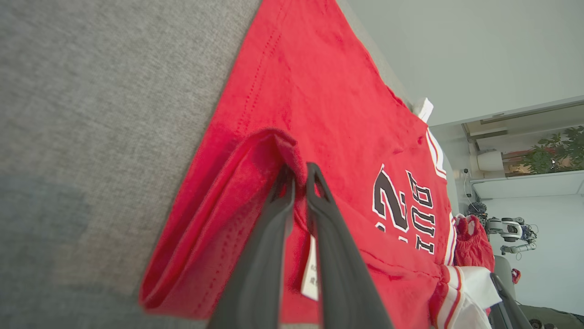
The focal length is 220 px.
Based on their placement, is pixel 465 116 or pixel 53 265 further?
pixel 465 116

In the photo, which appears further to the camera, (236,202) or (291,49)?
(291,49)

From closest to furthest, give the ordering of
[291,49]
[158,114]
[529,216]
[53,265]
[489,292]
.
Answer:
[53,265]
[158,114]
[291,49]
[489,292]
[529,216]

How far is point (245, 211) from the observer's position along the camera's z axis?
0.332 feet

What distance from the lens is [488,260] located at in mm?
413

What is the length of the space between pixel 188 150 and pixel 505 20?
0.713 meters

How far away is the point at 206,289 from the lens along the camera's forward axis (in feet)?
0.283

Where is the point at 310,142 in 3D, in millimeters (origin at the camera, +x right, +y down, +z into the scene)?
(10, -10, 136)

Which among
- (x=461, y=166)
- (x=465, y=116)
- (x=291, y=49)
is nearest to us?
(x=291, y=49)

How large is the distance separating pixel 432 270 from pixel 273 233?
0.243m

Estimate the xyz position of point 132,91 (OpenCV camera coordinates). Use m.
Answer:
(-0.058, -0.024, 0.079)

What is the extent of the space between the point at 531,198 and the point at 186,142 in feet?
13.051

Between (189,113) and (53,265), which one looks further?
(189,113)

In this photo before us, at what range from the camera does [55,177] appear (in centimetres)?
6.2

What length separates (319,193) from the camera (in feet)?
0.296

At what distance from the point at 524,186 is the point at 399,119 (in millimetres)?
3569

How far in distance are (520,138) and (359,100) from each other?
4.505m

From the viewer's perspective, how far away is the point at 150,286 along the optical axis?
0.075 metres

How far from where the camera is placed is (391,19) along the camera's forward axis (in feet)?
1.746

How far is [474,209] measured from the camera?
8.252ft

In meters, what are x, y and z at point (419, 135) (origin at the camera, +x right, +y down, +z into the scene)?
(0.152, -0.027, 0.265)

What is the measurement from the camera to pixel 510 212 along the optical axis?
8.880 ft

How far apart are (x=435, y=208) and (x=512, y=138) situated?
4.293m
